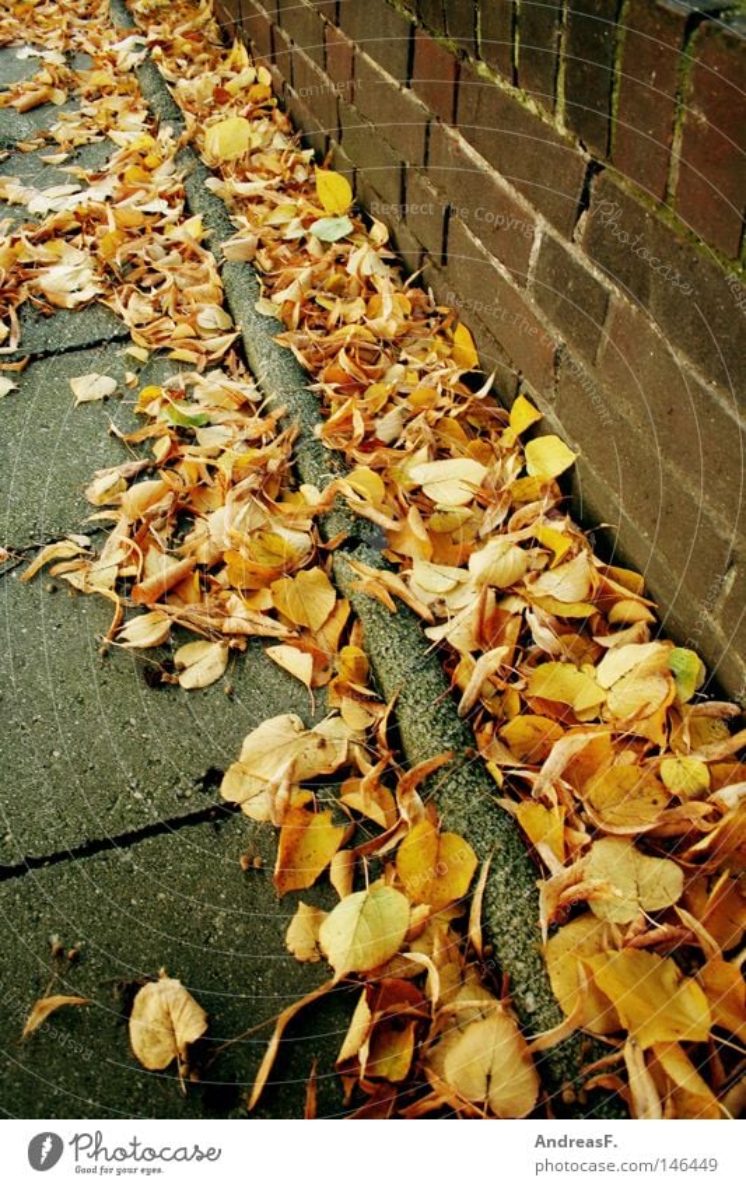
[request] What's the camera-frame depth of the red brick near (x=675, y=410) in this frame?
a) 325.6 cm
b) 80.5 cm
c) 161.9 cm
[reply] b)
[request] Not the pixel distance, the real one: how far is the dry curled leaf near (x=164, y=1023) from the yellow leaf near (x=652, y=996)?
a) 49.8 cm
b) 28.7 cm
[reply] b)
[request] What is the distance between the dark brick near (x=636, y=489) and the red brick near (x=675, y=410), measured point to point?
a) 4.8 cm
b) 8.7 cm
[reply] b)
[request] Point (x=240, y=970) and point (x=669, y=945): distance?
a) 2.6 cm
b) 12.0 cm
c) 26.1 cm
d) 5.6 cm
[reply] c)
